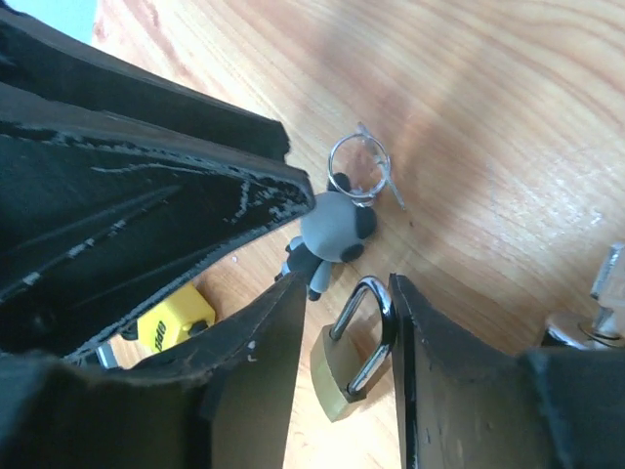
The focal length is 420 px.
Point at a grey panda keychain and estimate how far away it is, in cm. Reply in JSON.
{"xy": [338, 225], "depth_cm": 15.1}
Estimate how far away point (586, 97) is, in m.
0.110
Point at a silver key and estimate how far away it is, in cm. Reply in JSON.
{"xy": [619, 292], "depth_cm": 10.1}
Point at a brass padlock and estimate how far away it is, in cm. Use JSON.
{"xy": [340, 373], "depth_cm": 14.4}
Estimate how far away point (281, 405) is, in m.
0.111
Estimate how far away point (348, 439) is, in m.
0.174
